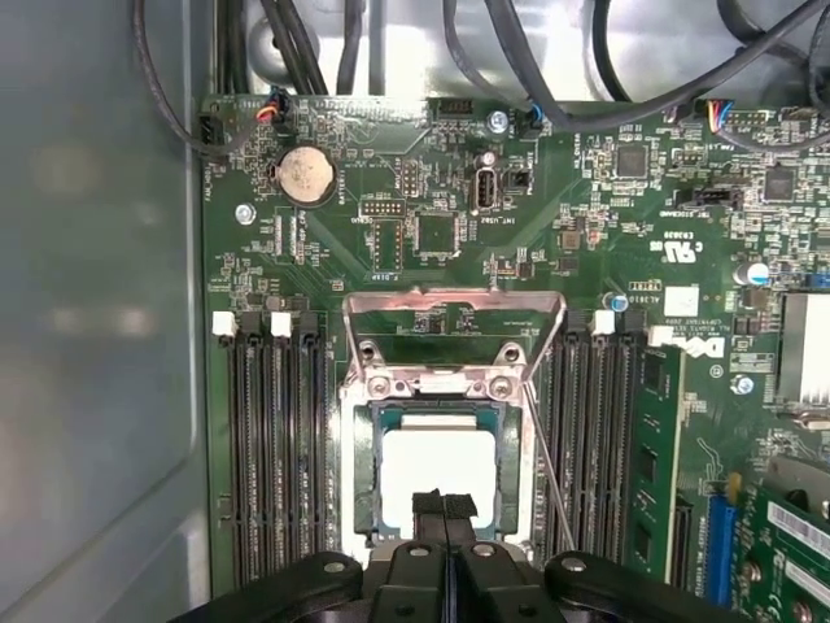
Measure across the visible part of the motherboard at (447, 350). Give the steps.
True size ≈ 23.8 cm
Edge pixels: (206, 342), (820, 363)
Size in the image = √((820 - 206)² + (363 - 342)²) = 614 px
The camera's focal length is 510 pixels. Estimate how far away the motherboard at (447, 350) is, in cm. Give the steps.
Depth = focal length × true size / size in the image = 510 × 23.8 / 614 = 19.8 cm
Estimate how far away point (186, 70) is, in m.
0.184
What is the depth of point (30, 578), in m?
0.112
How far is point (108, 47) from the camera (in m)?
0.138
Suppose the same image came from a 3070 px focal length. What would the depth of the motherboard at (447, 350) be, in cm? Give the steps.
Depth = focal length × true size / size in the image = 3070 × 23.8 / 614 = 119.0 cm
